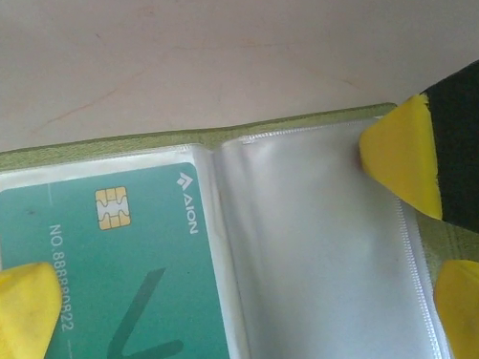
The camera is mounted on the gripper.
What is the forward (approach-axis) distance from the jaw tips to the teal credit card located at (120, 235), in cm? about 2 cm
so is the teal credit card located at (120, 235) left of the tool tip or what yes
